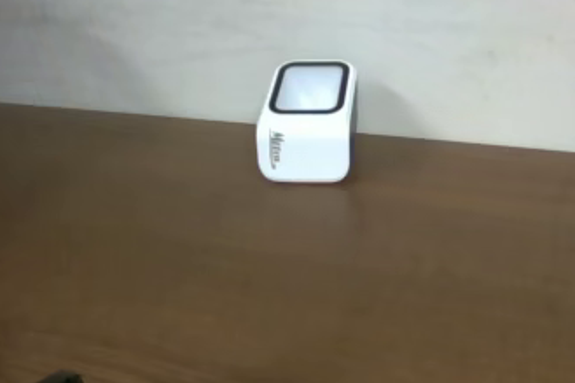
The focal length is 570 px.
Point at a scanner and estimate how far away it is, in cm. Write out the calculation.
Position in the image: (308, 123)
Opposite edges: (257, 121), (355, 121)
Apparent size = 355 - 257 = 98 px
True size ≈ 9.4 cm
Distance from the camera = focal length · true size / apparent size = 570 · 9.4 / 98 = 54.7 cm
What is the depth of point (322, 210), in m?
0.508
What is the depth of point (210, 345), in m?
0.363
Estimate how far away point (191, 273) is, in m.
0.431
